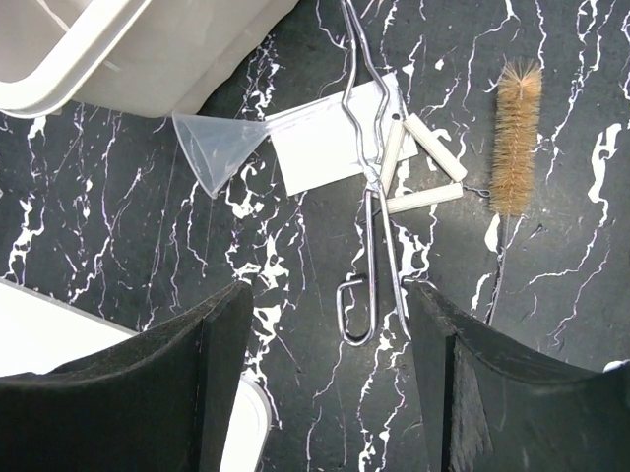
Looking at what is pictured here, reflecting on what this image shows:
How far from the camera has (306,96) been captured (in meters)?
0.312

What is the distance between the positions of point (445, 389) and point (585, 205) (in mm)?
239

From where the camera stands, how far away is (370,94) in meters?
0.298

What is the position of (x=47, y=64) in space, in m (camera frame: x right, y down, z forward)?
(-0.113, -0.073, 0.191)

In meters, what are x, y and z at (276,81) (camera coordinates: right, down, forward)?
(-0.028, -0.114, 0.317)

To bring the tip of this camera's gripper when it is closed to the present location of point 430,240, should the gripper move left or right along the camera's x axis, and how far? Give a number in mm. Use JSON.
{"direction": "right", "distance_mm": 77}

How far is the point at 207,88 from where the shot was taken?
0.307 m

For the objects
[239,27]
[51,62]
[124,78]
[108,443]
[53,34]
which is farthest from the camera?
[53,34]

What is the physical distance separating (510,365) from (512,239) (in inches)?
9.24

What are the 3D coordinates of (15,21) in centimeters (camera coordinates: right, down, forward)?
(-17.7, -12.7, 26.7)

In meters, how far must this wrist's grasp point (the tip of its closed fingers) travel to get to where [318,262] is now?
0.166

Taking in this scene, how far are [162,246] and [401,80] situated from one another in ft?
0.722

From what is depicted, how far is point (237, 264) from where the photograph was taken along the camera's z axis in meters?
0.331

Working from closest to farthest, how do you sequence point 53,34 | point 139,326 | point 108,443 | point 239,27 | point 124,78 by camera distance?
point 108,443
point 124,78
point 239,27
point 53,34
point 139,326

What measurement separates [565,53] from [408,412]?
10.62 inches

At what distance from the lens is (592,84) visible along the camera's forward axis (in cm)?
26.4

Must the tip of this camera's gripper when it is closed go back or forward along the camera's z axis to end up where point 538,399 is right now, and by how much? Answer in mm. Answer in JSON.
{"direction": "back", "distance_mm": 102}

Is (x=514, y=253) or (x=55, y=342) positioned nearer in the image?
(x=514, y=253)

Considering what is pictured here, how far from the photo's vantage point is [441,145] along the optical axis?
0.916 ft

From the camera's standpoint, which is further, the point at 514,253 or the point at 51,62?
the point at 514,253

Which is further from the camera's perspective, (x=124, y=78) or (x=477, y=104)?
(x=477, y=104)

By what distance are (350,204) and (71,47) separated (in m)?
0.184

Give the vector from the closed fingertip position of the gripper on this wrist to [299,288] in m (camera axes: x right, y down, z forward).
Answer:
(-0.015, 0.020, 0.170)

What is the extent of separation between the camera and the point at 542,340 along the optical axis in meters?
0.278

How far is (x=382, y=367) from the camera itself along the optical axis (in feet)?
1.007

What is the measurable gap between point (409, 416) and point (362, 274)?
10.9 cm

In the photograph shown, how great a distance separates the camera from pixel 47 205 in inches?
14.56
